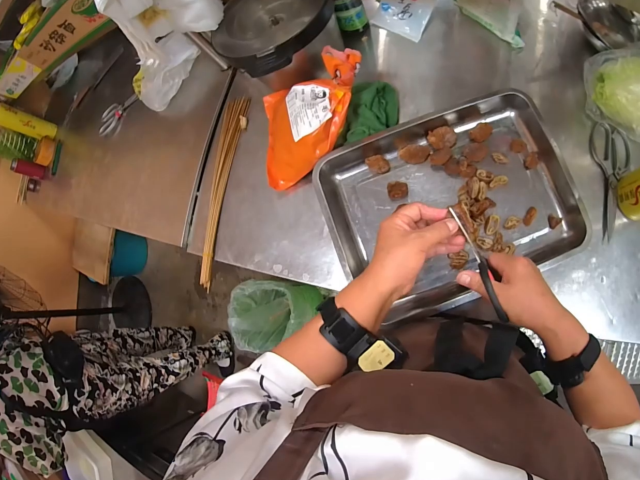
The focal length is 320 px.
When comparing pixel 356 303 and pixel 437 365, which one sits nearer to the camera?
pixel 437 365

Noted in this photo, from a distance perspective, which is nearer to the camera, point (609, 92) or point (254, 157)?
point (609, 92)

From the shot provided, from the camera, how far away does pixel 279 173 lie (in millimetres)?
564

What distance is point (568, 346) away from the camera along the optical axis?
243 mm

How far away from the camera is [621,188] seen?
1.133ft

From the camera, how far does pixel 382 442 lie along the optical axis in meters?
0.153

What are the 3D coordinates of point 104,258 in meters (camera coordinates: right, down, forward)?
(-1.116, 0.085, 1.366)

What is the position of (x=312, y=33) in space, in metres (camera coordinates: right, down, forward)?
(-0.022, -0.318, 0.418)

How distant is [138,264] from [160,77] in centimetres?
118.1

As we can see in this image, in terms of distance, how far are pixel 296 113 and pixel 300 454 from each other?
0.473 m

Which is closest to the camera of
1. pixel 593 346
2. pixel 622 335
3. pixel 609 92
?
pixel 593 346

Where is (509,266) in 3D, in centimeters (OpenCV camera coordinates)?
(20.6, 2.9, 30.3)

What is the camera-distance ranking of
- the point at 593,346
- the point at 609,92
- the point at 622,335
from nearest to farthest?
the point at 593,346, the point at 609,92, the point at 622,335

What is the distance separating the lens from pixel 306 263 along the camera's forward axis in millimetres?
550

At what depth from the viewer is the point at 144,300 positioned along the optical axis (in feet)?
5.545

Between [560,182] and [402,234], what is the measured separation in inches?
11.93

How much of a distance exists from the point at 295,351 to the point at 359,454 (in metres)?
0.177

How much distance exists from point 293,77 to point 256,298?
87.1cm

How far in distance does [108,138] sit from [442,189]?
3.225 ft

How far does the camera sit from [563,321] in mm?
256

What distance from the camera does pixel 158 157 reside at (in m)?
0.720

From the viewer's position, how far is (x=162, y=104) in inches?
27.48
